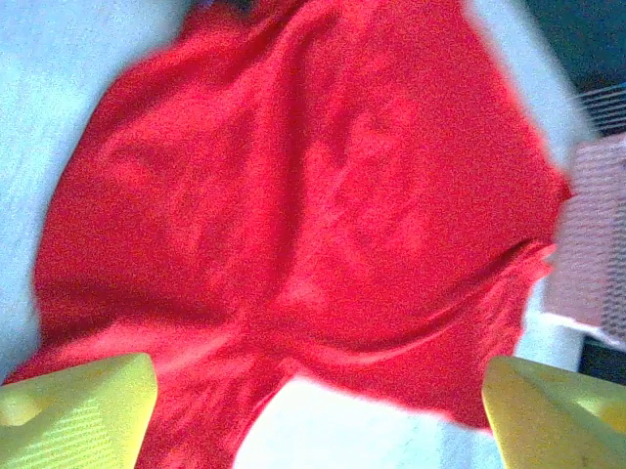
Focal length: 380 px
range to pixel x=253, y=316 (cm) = 29.9
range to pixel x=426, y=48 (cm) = 41.9
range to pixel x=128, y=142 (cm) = 24.5
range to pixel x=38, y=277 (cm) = 22.1
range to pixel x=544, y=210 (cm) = 61.2
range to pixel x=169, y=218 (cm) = 26.1
